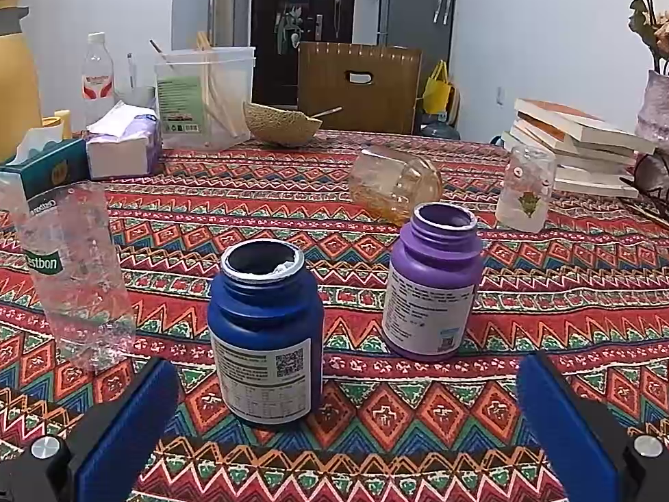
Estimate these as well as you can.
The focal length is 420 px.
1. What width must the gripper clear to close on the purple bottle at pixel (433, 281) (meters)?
0.057 meters
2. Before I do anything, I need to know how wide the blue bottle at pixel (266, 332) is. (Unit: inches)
2.3 inches
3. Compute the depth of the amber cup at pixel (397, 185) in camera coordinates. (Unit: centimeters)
44.0 centimeters
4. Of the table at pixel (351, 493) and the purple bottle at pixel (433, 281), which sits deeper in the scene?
the purple bottle
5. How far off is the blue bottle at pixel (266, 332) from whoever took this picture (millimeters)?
195 millimeters
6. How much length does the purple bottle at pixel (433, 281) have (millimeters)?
107 millimeters
